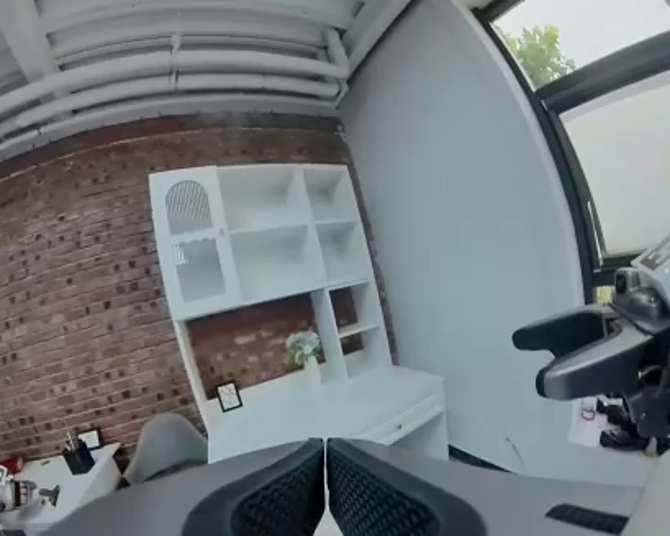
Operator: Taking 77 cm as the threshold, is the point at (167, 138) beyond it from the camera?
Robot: yep
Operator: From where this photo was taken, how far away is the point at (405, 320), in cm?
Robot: 159.5
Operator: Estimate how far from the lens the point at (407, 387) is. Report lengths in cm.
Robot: 95.5
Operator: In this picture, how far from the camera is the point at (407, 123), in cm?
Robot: 138.9
